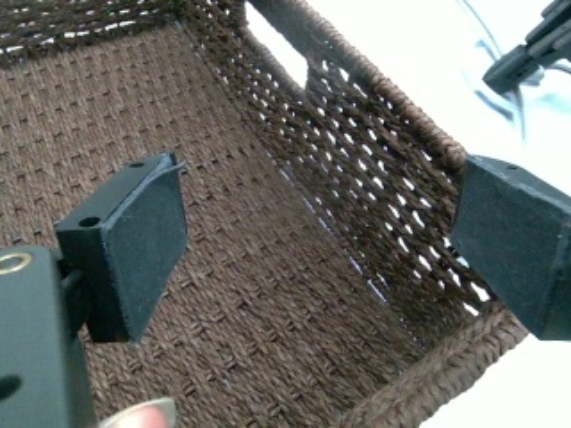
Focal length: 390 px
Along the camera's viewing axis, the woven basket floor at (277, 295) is 22.8 centimetres out.
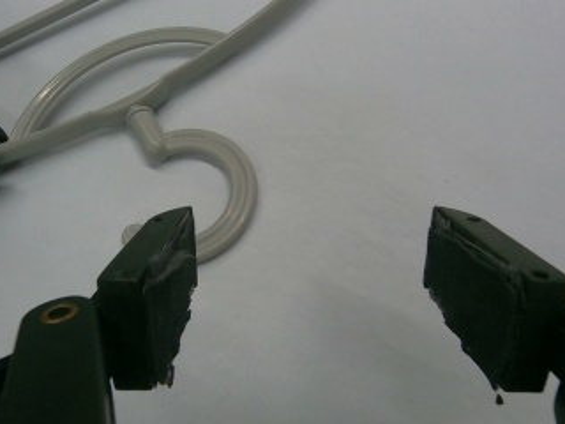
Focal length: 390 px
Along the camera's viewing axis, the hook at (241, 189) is 17.1 centimetres out.
